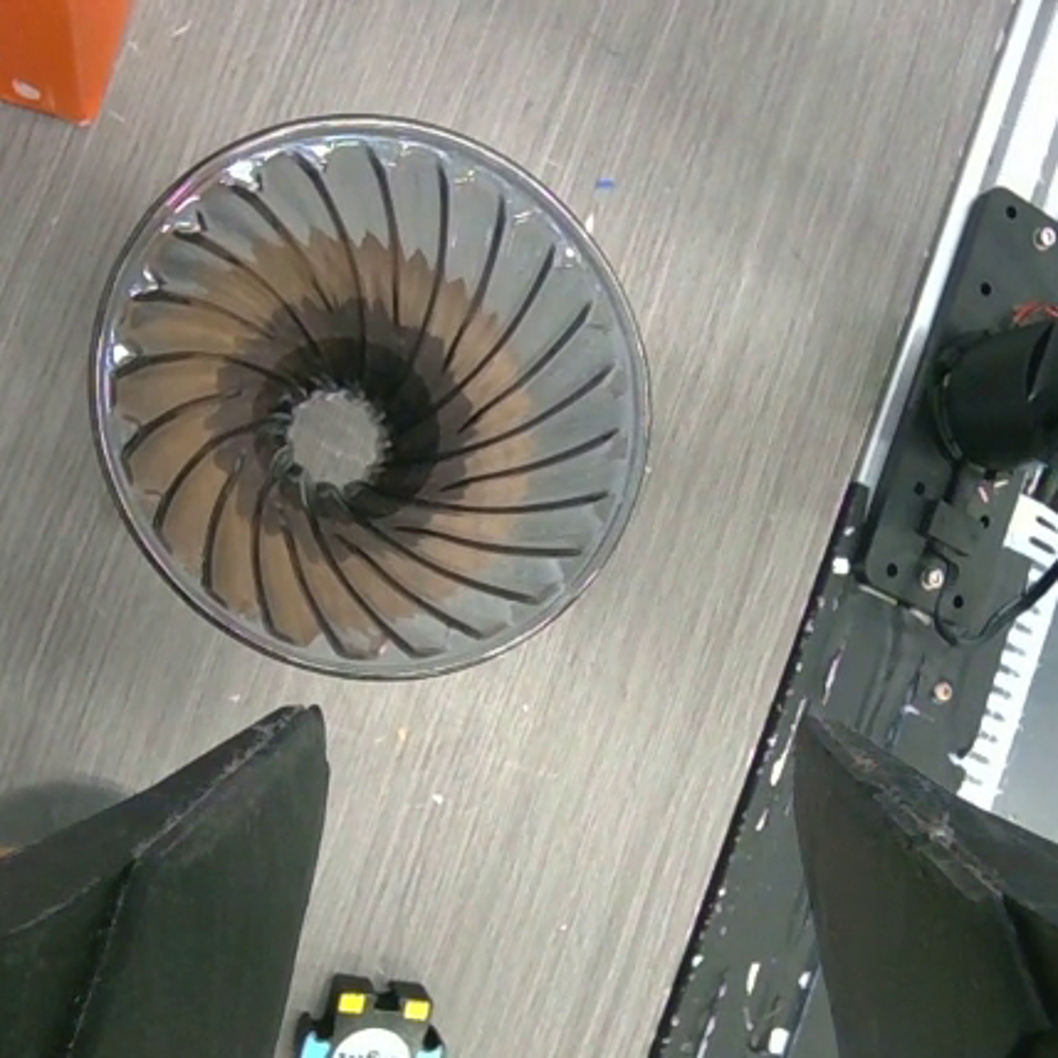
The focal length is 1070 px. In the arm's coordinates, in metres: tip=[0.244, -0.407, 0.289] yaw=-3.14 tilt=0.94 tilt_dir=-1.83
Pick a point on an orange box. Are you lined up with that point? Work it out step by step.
Orange box: at (30, 50)
Going straight down, the gripper lands at: (321, 659)
Error right in the image ≈ -0.095 m
Error up in the image ≈ 0.186 m
Image right, in the arm's axes = (cos(yaw), sin(yaw)) = (cos(-3.14), sin(-3.14)) = (-1.000, -0.002)
Image up, in the arm's axes = (-sin(yaw), cos(yaw)) = (0.002, -1.000)
Move = error right × image right + error up × image up = -0.095 × (-1.000, -0.002) + 0.186 × (0.002, -1.000) = (0.095, -0.186) m
New position = tip + move = (0.244, -0.407) + (0.095, -0.186) = (0.339, -0.593) m
Length of the move = √(0.095² + (-0.186)²) = 0.209 m
Lined up (within 0.02 m)? 0.209 ≥ 0.02, so no
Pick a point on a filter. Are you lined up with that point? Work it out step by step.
Filter: at (374, 364)
Going straight down, the gripper lands at: (321, 659)
Error right in the image ≈ -0.005 m, after correcting for the viewing angle (in raw pixels, the point is right of the landing spot)
Error up in the image ≈ 0.078 m
Image right, in the arm's axes = (cos(yaw), sin(yaw)) = (cos(-3.14), sin(-3.14)) = (-1.000, -0.002)
Image up, in the arm's axes = (-sin(yaw), cos(yaw)) = (0.002, -1.000)
Move = error right × image right + error up × image up = -0.005 × (-1.000, -0.002) + 0.078 × (0.002, -1.000) = (0.005, -0.078) m
New position = tip + move = (0.244, -0.407) + (0.005, -0.078) = (0.249, -0.485) m
Length of the move = √(0.005² + (-0.078)²) = 0.078 m
Lined up (within 0.02 m)? 0.078 ≥ 0.02, so no
